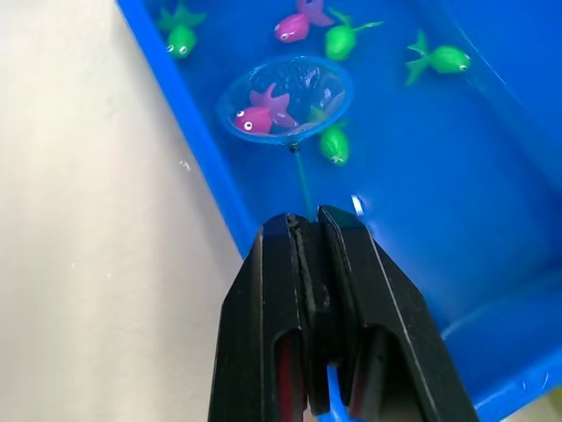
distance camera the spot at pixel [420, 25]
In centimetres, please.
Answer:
20.1
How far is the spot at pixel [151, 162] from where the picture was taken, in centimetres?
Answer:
20.6
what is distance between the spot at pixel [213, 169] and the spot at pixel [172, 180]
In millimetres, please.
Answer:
90
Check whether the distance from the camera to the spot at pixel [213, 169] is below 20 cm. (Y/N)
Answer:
Y
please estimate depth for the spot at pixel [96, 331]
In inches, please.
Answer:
7.1
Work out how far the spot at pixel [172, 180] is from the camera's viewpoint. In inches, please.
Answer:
7.9
